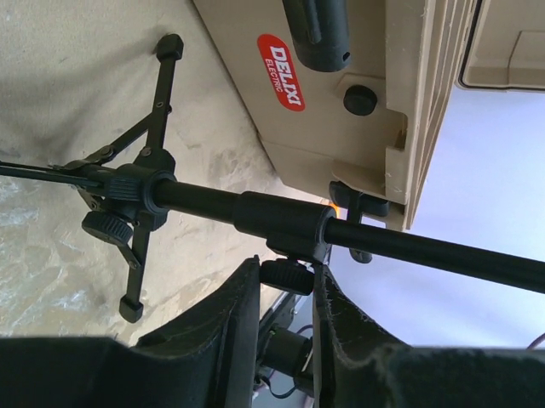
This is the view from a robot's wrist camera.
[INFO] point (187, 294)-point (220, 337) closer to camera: Point (220, 337)
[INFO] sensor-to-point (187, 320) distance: 8.7 cm
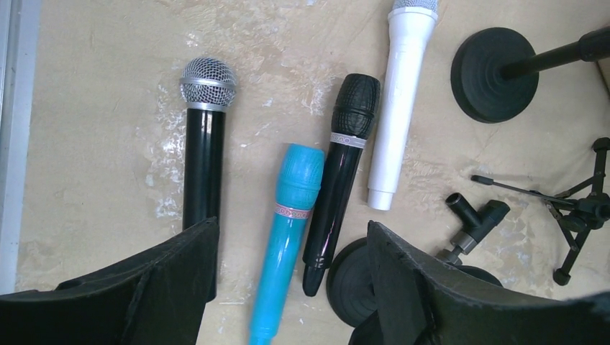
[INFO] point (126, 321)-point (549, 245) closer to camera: Point (126, 321)
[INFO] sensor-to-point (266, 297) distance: 30.9 cm
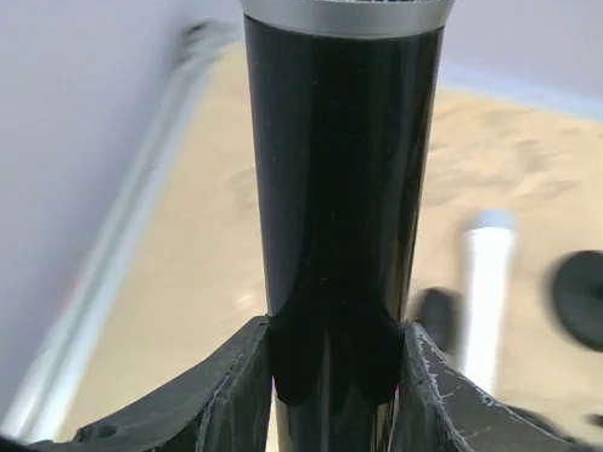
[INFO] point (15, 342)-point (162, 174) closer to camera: Point (15, 342)
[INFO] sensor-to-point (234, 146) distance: 60.3 cm
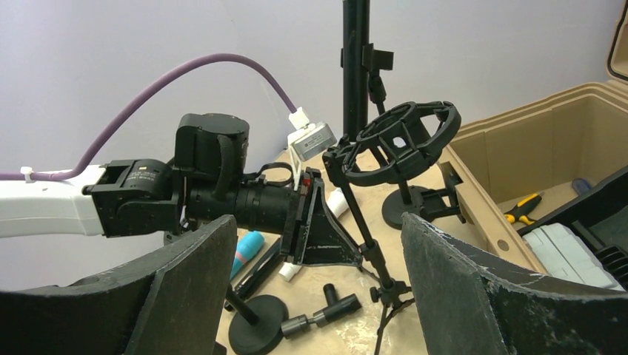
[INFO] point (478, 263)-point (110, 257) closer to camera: Point (478, 263)
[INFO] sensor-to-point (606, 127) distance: 43.0 cm
